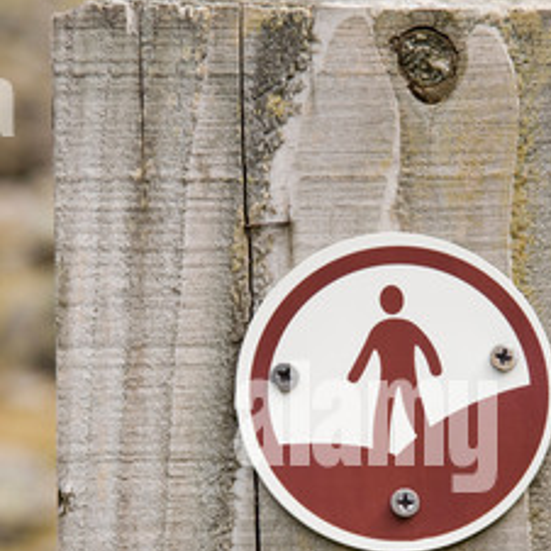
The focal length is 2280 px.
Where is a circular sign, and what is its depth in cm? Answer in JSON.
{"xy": [396, 393], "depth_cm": 55.3}
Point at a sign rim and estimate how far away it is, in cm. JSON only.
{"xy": [254, 342], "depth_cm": 55.0}
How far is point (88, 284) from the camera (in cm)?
55.2
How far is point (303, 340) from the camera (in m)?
0.551
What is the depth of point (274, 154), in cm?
55.3
